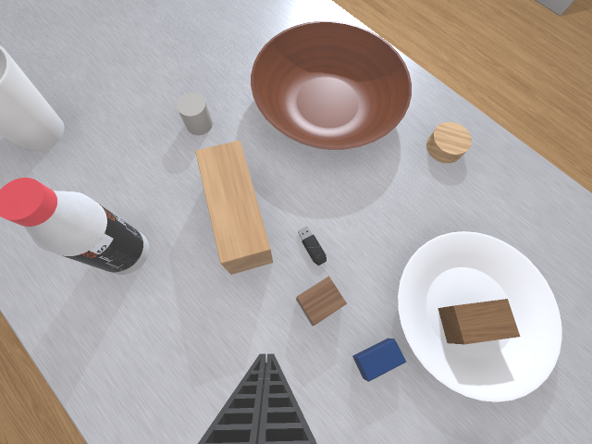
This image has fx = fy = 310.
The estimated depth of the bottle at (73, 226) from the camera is 0.23 m.
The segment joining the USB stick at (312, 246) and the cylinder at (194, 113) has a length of 0.20 m.
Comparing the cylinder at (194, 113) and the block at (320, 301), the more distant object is the cylinder.
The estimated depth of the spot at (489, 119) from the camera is 0.41 m.
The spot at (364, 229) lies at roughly 0.35 m from the camera.
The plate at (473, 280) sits 0.33 m from the camera.
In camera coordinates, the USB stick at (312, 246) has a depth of 0.34 m.
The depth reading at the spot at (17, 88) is 0.31 m.
